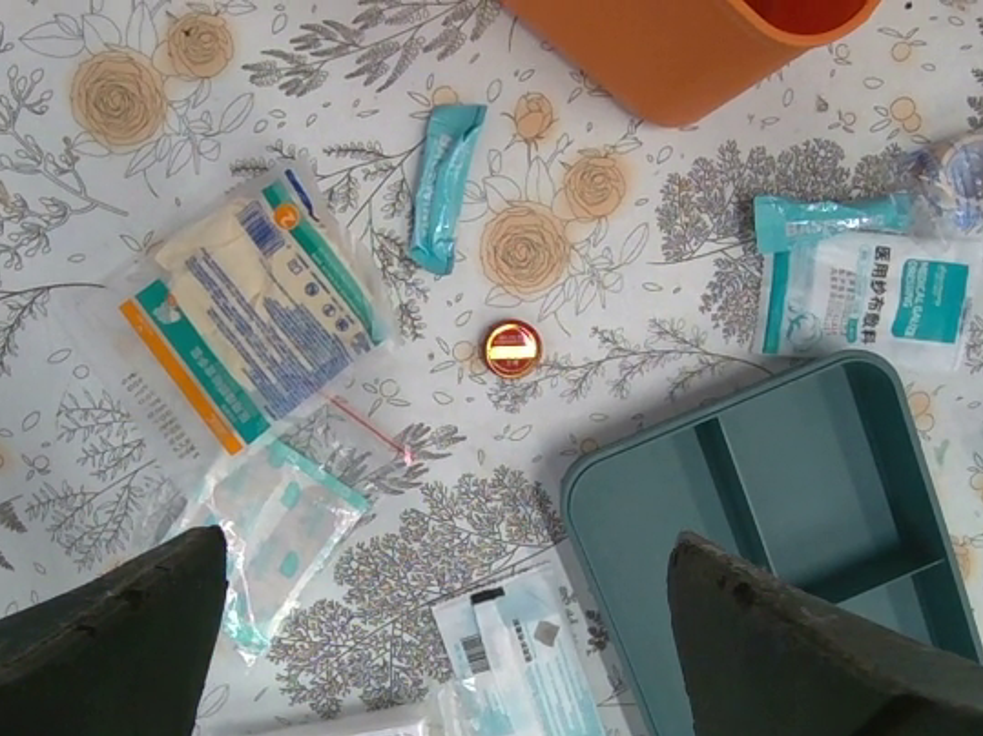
With the picture turned half a revolution, where would the white packet at pixel (876,292) lie relative to the gripper, right or left? Return JSON.

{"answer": "left"}

Is it true that the white packet at pixel (876,292) is anywhere but the right half of the image? Return JSON.

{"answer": "no"}

